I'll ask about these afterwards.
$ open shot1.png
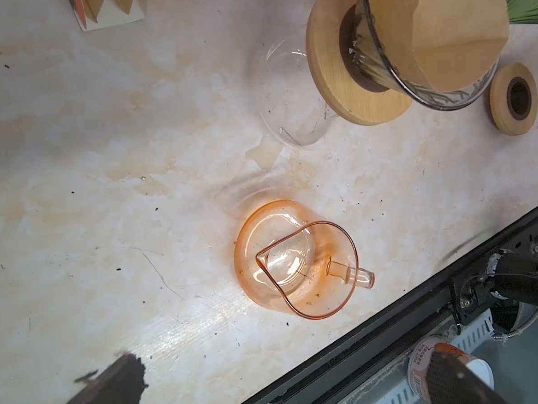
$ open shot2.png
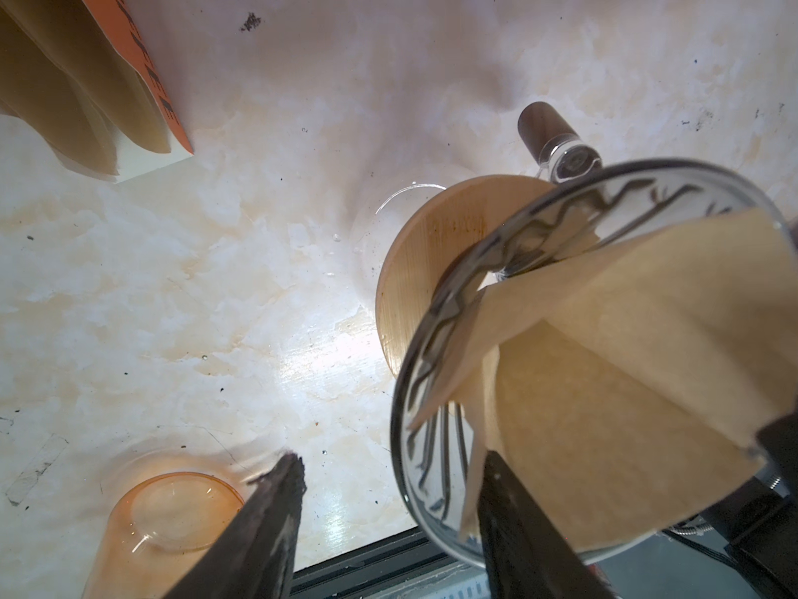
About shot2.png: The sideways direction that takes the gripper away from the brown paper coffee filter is right.
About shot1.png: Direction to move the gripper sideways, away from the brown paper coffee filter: left.
